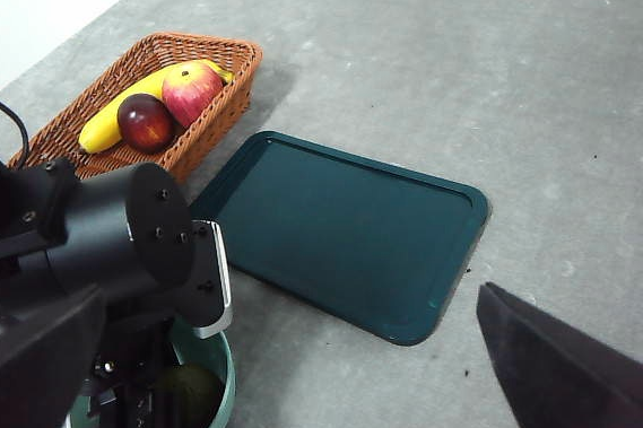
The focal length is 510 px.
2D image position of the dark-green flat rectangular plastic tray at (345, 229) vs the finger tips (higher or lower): higher
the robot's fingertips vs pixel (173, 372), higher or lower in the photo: higher
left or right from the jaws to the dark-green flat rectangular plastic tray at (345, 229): right
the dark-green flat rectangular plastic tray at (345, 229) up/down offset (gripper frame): 14.1 cm down
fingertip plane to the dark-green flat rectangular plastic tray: 31.3 cm
